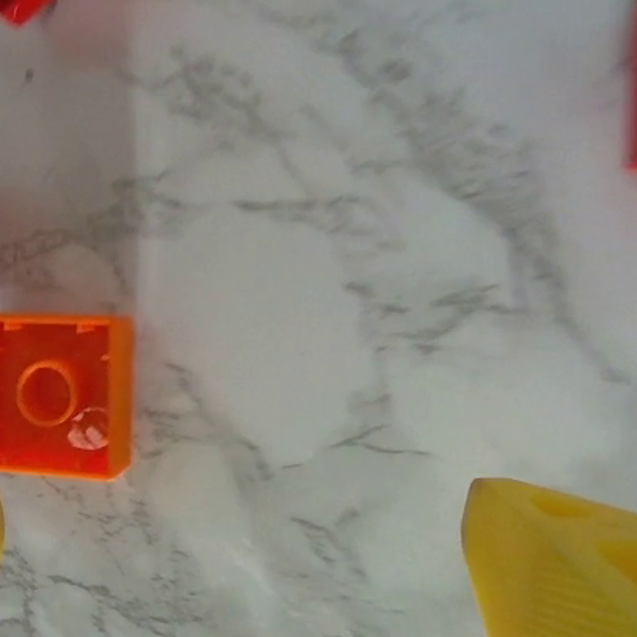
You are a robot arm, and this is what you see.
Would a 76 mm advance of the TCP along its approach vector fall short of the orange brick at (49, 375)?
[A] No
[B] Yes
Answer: A
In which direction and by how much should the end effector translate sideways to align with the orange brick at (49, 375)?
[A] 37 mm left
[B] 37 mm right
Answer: A
